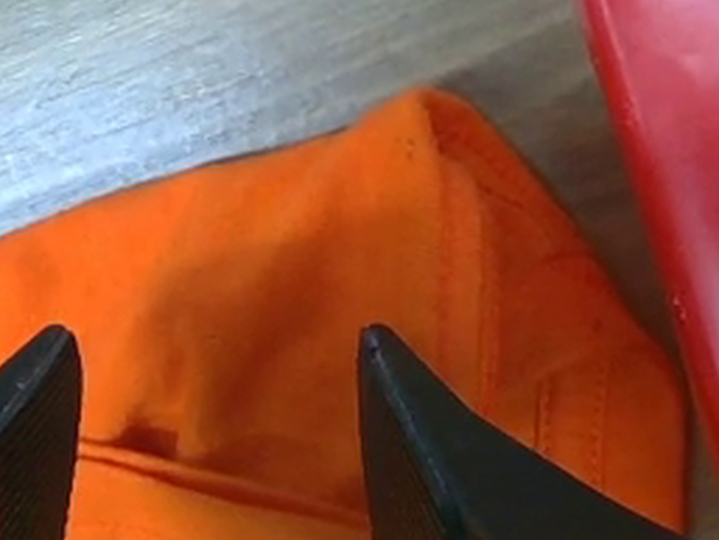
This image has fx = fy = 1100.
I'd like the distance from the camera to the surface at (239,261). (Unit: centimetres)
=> 16.7 cm, roughly.
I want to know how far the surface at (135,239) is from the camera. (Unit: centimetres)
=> Looks like 18.0 cm.
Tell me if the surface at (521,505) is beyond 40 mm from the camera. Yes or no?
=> Yes.
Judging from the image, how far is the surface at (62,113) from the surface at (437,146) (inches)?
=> Best guess: 2.8 in.
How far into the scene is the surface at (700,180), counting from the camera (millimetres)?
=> Roughly 108 mm.
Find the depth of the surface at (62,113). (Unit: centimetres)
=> Roughly 19.4 cm.
